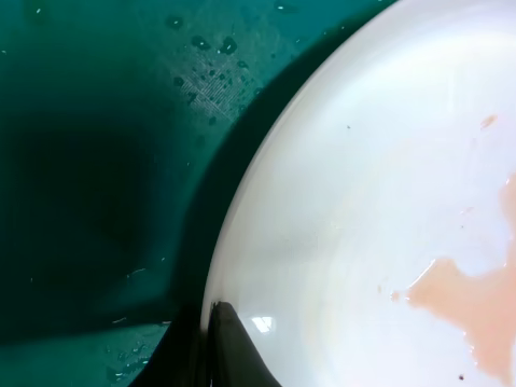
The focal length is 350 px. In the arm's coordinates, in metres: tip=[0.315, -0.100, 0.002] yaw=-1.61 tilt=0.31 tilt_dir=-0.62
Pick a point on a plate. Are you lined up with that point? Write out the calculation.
Plate: pixel (380, 206)
Where the gripper would land: (199, 307)
Error right in the picture ≈ 0.054 m
Error up in the picture ≈ 0.029 m
Picture right, in the arm's axes = (cos(yaw), sin(yaw)) = (cos(-1.61), sin(-1.61)) = (-0.039, -0.999)
Picture up, in the arm's axes = (-sin(yaw), cos(yaw)) = (0.999, -0.039)
Move = error right · picture right + error up · picture up = 0.054 · (-0.039, -0.999) + 0.029 · (0.999, -0.039) = (0.027, -0.055) m
Target = tip + move = (0.315, -0.100) + (0.027, -0.055) = (0.342, -0.155) m
Distance to move = √(0.027² + (-0.055)²) = 0.061 m
Lined up (within 0.02 m)? 0.061 ≥ 0.02, so no
